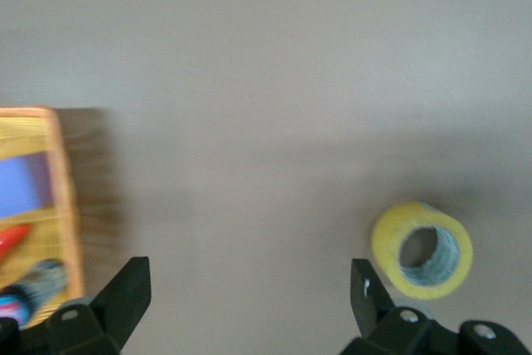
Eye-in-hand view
range to the tape at (x=432, y=280) from gripper tips:
346mm.
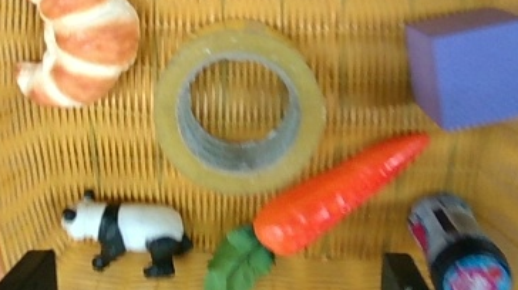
range to the tape at (x=251, y=167) from gripper tips:
212mm.
